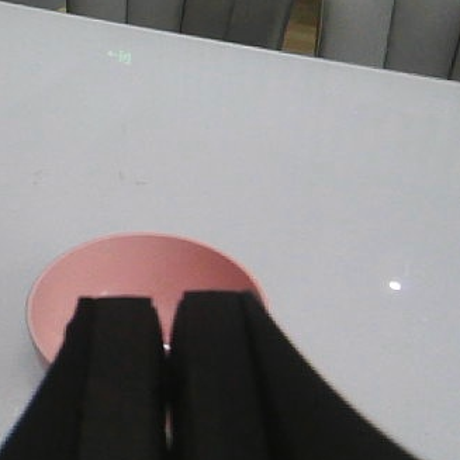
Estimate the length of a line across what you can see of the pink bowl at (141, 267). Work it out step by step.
Physical size ≈ 13.2 cm
Opposite edges: (27, 308), (246, 271)
Size in the image = √((246 − 27)² + (308 − 271)²) = 222 px
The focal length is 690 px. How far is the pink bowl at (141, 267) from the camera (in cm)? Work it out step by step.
Distance from the camera = focal length × physical size / size in the image = 690 × 13.2 / 222 = 41.0 cm
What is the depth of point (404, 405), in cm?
40.6
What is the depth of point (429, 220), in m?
0.58
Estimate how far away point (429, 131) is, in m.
0.72
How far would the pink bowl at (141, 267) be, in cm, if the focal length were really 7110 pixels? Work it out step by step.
Distance from the camera = focal length × physical size / size in the image = 7110 × 13.2 / 222 = 422.8 cm
